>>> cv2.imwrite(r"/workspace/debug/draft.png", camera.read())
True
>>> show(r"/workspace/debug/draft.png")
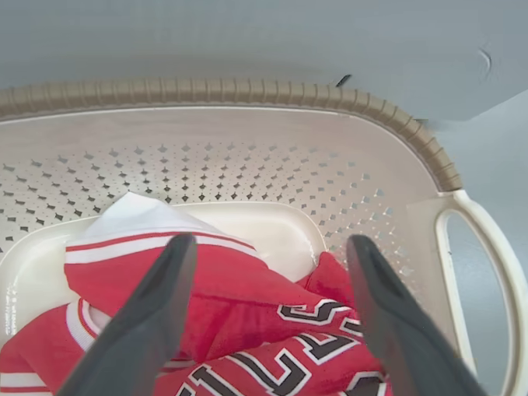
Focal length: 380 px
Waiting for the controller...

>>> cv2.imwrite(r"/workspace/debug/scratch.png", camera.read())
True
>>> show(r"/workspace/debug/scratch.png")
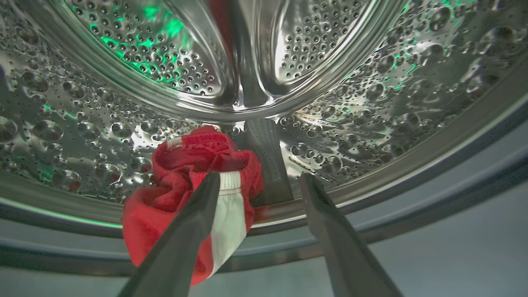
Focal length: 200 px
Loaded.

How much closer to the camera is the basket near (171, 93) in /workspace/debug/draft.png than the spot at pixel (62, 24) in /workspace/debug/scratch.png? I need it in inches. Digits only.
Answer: 2.4
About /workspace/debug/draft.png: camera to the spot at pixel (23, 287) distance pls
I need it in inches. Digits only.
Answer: 9.9
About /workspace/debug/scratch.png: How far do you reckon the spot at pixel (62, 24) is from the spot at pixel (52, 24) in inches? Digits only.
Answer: 0.4
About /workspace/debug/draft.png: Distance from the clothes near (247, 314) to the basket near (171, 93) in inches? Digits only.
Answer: 4.7
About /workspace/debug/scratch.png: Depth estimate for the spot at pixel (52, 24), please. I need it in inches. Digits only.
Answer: 8.4
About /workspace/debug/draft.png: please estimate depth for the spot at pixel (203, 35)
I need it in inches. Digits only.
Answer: 7.4
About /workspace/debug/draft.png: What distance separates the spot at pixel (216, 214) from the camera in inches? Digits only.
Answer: 10.8
